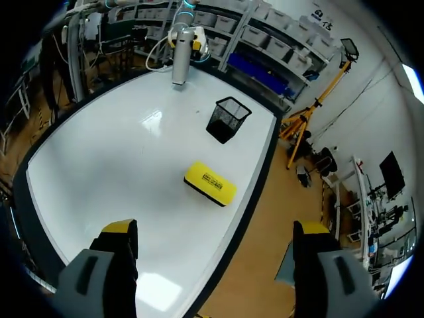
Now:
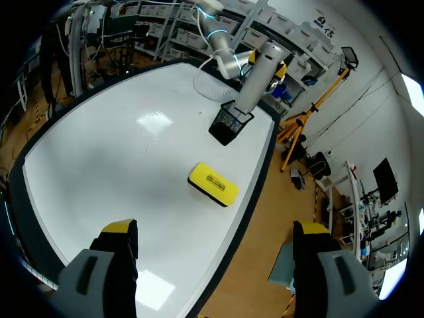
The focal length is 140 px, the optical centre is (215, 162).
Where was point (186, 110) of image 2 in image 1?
[184, 110]
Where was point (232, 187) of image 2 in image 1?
[229, 186]
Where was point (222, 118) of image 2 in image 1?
[219, 116]
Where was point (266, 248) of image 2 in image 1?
[273, 246]
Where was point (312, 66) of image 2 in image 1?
[313, 60]
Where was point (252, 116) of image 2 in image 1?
[249, 112]
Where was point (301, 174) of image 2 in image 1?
[307, 171]
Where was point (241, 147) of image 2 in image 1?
[241, 144]
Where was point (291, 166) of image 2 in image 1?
[297, 163]
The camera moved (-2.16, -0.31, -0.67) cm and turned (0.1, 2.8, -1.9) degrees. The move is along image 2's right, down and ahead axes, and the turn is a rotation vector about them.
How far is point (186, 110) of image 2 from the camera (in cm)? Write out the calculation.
Same point in image 1: (184, 110)
Lens distortion: small
Without the rotation = (184, 110) rotated by (-0.1, -2.8, 1.9) degrees = (179, 109)
Shift in x = 179 - 186 = -7 px, too small to triangulate
Estimated depth ≈ 41.5 cm
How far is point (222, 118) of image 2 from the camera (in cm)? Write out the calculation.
Same point in image 1: (219, 116)
Lens distortion: small
Without the rotation = (219, 116) rotated by (-0.1, -2.8, 1.9) degrees = (214, 116)
Shift in x = 214 - 222 = -8 px, too small to triangulate
Estimated depth ≈ 35.0 cm
